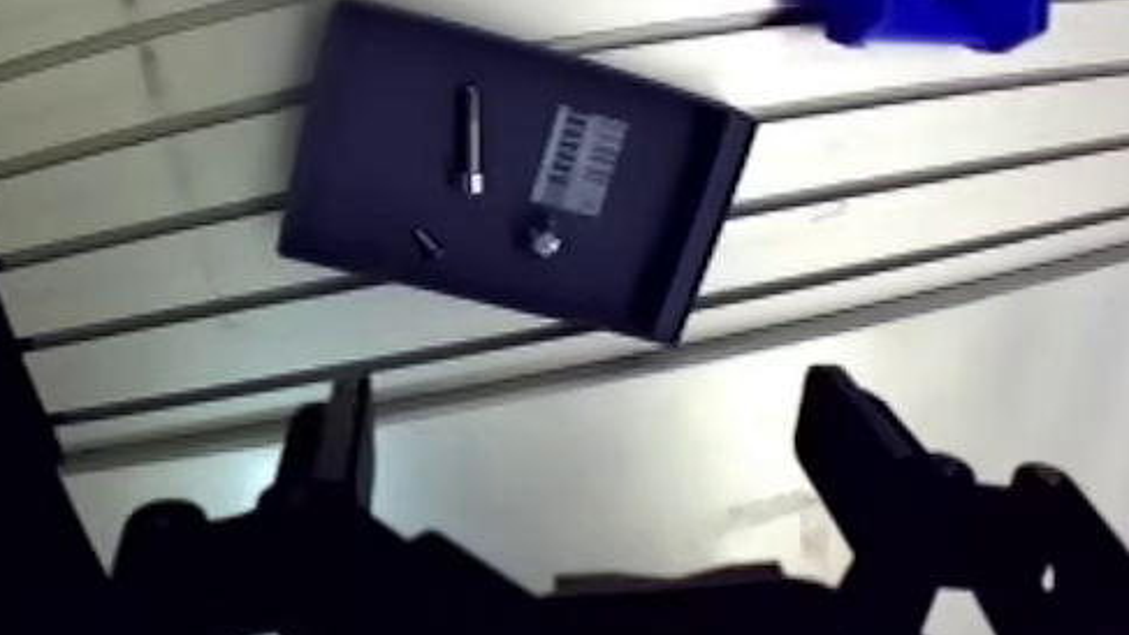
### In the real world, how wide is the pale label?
3.5cm

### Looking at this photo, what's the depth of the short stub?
44.1cm

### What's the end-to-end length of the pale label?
5.1cm

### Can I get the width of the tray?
12.9cm

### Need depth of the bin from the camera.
38.7cm

